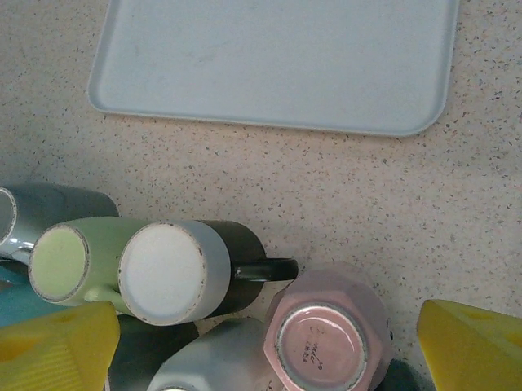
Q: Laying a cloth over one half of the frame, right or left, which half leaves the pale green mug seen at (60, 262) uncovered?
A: right
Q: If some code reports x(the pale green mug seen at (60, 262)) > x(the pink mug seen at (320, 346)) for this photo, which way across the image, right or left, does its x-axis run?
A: left
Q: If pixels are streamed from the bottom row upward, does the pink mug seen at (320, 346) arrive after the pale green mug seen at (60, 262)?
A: no
